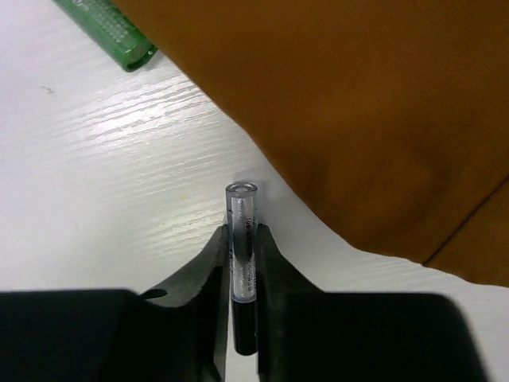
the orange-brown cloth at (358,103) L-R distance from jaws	41 mm right
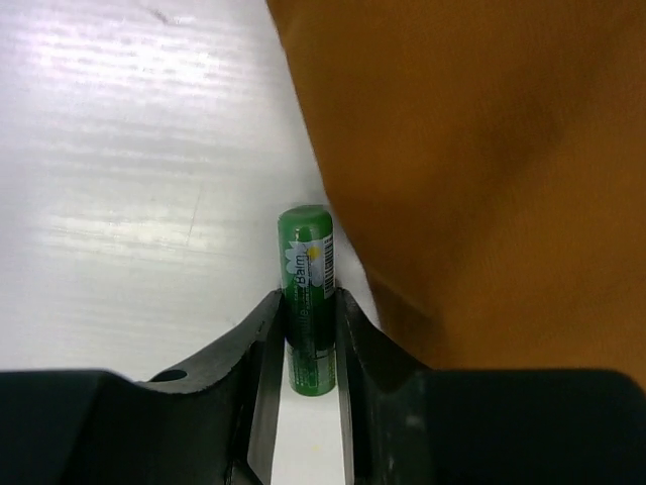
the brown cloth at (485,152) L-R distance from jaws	52 mm right
